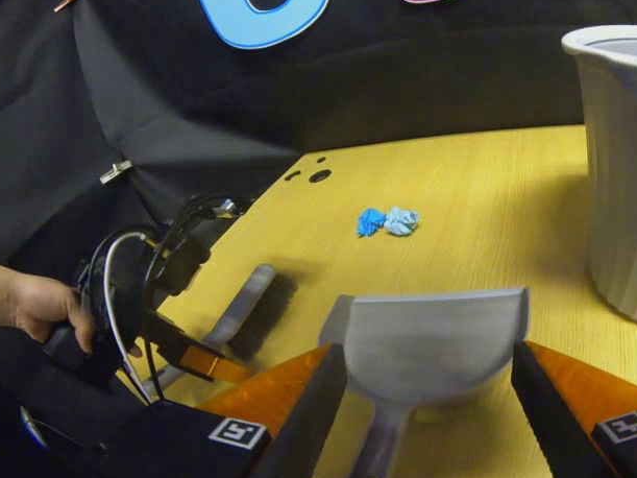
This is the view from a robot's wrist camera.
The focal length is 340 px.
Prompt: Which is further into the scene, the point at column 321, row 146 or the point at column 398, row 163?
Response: the point at column 321, row 146

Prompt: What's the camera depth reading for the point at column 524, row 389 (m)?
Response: approx. 0.105 m

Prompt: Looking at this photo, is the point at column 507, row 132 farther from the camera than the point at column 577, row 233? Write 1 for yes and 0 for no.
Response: 1

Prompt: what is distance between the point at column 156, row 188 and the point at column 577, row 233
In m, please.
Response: approx. 1.017 m

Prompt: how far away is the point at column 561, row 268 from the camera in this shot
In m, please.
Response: approx. 0.290 m

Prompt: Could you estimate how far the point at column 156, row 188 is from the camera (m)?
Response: approx. 0.916 m

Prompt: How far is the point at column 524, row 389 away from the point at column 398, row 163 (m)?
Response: approx. 0.583 m

